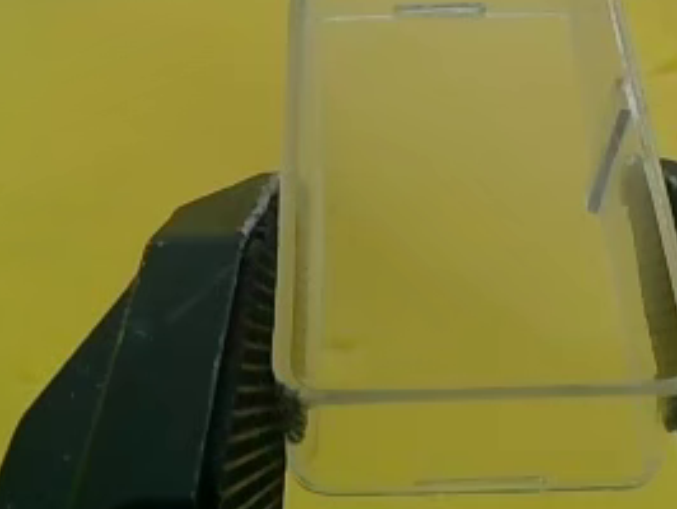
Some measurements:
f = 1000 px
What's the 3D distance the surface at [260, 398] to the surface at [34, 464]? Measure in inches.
0.7 inches

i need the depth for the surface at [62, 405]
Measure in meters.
0.067 meters

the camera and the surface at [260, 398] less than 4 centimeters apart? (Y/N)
N

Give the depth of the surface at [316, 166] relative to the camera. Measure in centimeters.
10.4 centimeters

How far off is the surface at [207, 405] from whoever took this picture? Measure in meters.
0.065 meters

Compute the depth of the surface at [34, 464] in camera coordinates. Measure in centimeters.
6.4 centimeters

